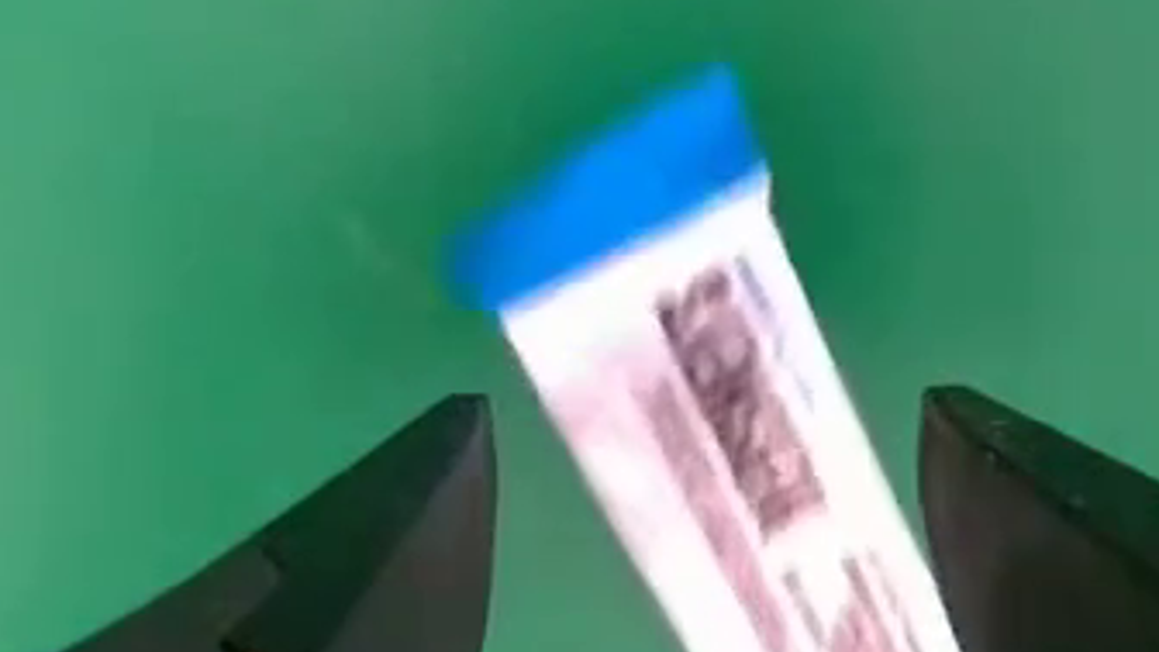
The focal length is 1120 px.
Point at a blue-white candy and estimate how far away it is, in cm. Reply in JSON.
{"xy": [739, 477], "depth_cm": 12.2}
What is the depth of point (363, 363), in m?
0.126
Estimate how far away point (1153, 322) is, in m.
0.129
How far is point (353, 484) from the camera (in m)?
0.084
